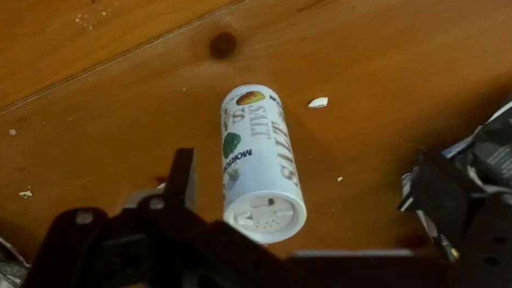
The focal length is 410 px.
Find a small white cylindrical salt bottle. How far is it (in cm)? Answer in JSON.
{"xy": [261, 150], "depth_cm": 21.5}
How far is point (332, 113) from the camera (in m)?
0.278
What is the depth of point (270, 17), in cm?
23.1
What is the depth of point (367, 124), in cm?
28.6
